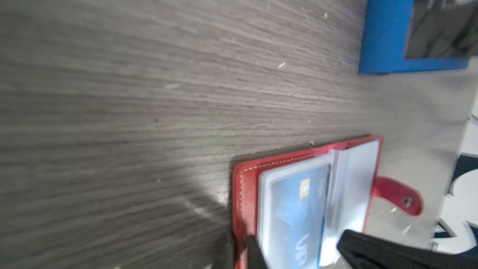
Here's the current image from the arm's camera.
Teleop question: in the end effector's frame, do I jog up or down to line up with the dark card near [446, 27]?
up
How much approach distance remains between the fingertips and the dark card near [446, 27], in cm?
6.3 cm
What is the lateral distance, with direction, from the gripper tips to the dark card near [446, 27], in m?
0.129 m right
